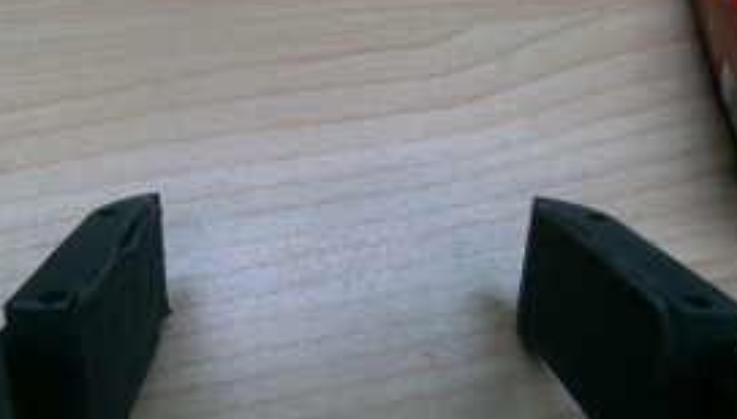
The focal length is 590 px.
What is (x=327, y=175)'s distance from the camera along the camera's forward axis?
12.3cm

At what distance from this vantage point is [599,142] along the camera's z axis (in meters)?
0.135

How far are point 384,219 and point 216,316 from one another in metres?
0.038

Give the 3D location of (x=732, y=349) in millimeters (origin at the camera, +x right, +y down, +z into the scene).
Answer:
(38, 15, 68)

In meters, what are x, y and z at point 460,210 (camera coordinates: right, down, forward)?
(0.018, 0.000, 0.123)

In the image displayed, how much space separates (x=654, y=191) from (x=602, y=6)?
0.054 m

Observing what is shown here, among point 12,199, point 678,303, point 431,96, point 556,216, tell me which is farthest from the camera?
point 431,96

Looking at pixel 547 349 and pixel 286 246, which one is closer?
pixel 547 349

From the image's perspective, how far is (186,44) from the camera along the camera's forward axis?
135mm

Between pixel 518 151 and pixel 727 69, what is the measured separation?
0.048 metres

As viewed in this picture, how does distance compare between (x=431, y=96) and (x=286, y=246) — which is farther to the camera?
(x=431, y=96)

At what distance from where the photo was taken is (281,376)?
101 millimetres

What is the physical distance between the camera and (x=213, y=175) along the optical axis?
0.119m

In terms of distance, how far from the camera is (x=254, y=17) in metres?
0.142

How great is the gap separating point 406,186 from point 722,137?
72mm

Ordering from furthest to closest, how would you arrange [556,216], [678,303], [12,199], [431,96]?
[431,96], [12,199], [556,216], [678,303]

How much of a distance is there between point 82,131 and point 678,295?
4.36 inches

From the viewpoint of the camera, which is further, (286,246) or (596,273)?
(286,246)

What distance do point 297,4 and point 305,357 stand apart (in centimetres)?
8.9

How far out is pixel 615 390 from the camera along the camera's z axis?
2.98 inches

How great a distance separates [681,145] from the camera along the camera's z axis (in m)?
0.138

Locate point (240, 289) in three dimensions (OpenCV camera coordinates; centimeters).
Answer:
(-2.4, 1.5, 10.8)

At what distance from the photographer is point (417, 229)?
0.119 m
